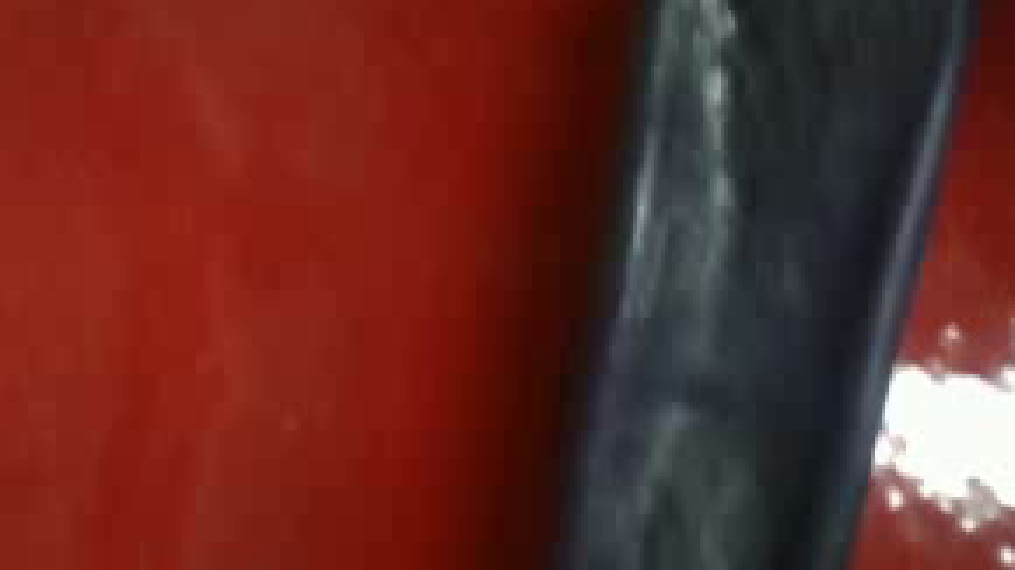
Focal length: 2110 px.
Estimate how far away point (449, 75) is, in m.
0.270
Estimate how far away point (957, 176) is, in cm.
25.7
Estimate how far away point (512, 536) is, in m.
0.249
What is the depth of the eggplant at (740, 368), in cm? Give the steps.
Physical size: about 3.0 cm
Opposite edges: (591, 339), (883, 397)
Apparent size = sqrt((883 - 591)^2 + (397 - 339)^2) = 298 px
Depth = focal length * physical size / apparent size = 2110 * 3.0 / 298 = 21.2 cm
